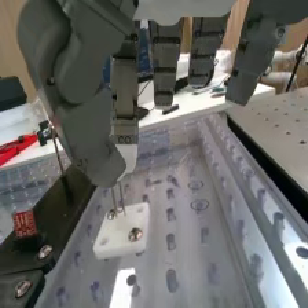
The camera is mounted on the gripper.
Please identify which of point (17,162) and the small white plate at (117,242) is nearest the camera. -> I'd say the small white plate at (117,242).
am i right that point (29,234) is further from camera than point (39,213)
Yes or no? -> No
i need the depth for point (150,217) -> 16.0 centimeters.
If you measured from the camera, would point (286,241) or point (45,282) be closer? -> Point (286,241) is in front.
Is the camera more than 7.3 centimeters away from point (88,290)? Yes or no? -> Yes
